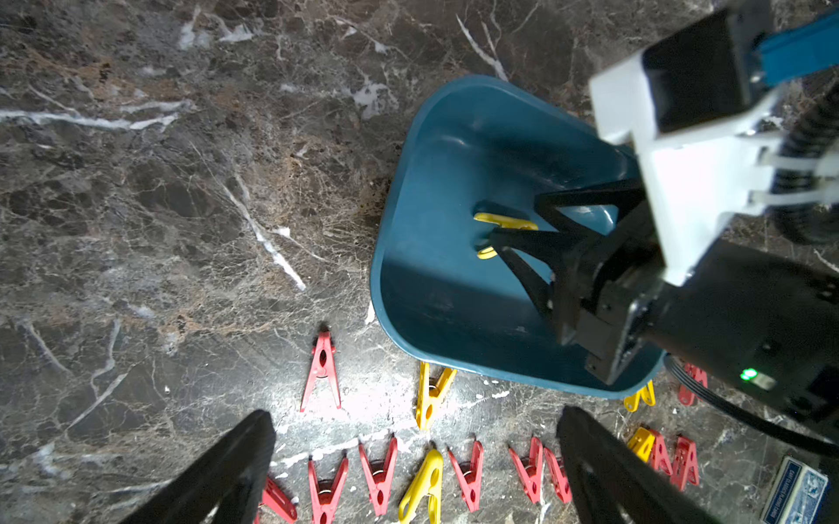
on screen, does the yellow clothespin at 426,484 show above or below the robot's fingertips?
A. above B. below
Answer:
B.
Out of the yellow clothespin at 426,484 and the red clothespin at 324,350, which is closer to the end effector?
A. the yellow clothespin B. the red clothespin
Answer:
B.
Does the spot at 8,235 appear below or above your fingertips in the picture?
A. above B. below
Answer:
A.
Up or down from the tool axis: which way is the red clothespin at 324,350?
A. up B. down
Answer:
B.
